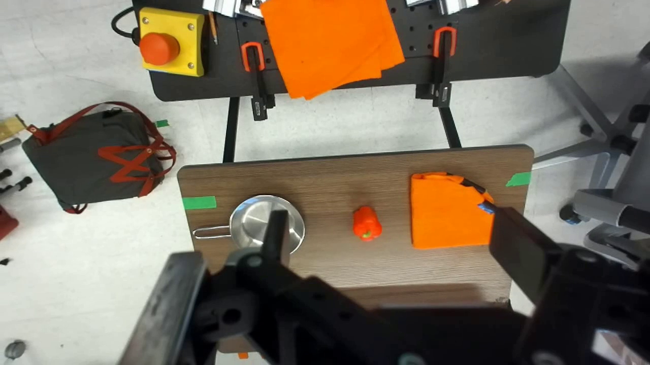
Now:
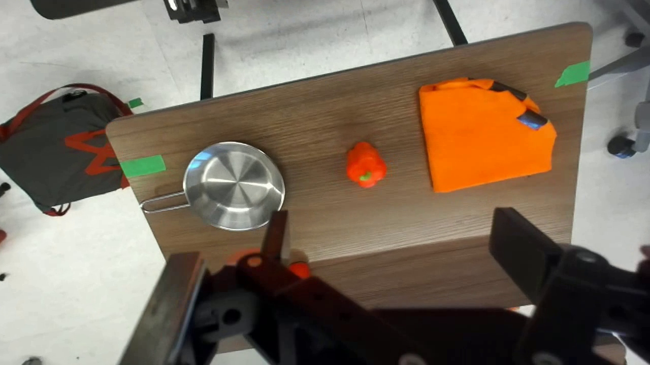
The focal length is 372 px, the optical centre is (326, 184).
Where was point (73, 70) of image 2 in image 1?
[112, 89]
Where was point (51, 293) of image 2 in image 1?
[49, 281]
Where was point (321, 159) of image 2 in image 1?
[333, 214]
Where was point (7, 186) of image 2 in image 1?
[29, 180]
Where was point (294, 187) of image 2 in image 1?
[310, 231]
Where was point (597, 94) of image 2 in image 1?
[555, 169]
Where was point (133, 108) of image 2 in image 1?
[159, 128]
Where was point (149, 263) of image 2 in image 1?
[147, 265]
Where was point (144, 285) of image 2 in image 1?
[139, 284]
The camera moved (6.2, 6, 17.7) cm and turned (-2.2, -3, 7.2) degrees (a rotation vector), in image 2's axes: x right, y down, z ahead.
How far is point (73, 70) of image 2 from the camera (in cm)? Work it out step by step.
Match in image 1: (112, 89)
Lens distortion: small
With the camera's turn undone = (112, 89) rotated by (2.2, 3, -7.2) degrees = (125, 103)
Disparity in x = 125 - 73 = 52 px
Pixels from centre = 125 - 326 = -201 px
Depth = (focal length * move right - pixels from centre * move ahead) / disparity = (372 * 6.2 - (-201) * 17.7) / 52 = (2306.4 - (-3557.7)) / 52 = 5864.1 / 52 = 112.8 cm
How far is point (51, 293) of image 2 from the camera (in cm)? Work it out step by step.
Match in image 1: (49, 281)
Lens distortion: small
With the camera's turn undone = (49, 281) rotated by (2.2, 3, -7.2) degrees = (93, 294)
Disparity in x = 93 - 51 = 42 px
Pixels from centre = 93 - 326 = -233 px
Depth = (focal length * move right - pixels from centre * move ahead) / disparity = (372 * 6.2 - (-233) * 17.7) / 42 = (2306.4 - (-4124.1)) / 42 = 6430.5 / 42 = 153.1 cm
